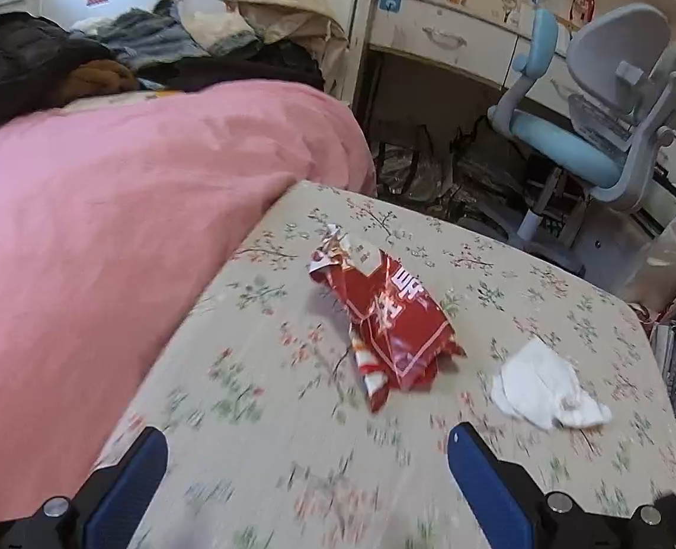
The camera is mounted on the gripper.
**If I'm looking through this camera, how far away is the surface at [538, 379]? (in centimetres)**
24.0 centimetres

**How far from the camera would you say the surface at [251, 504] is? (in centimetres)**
15.1 centimetres

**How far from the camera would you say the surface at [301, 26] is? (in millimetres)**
774 millimetres

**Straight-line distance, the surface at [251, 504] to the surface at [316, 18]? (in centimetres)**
97.3 centimetres

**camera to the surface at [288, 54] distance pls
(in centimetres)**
80.5 centimetres

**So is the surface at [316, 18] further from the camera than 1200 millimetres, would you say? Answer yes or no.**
No

